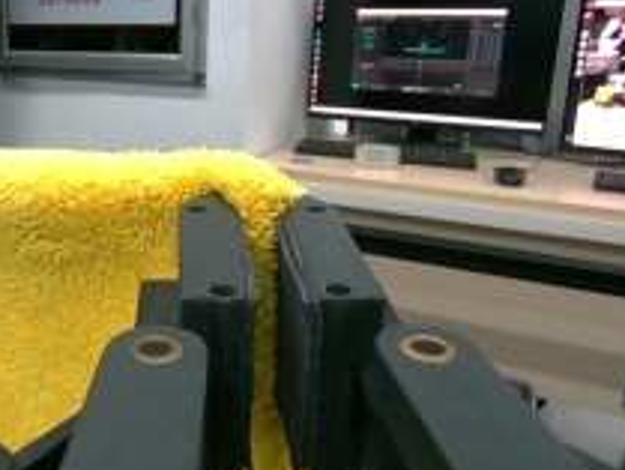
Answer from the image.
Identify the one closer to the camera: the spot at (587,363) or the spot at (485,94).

spot at (587,363)

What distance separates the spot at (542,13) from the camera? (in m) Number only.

1.64

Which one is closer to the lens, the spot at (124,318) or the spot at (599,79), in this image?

spot at (124,318)

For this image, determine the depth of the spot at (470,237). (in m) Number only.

1.39

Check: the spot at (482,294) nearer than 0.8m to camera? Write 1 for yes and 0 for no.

0

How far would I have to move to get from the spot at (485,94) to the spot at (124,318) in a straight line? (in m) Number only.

1.70

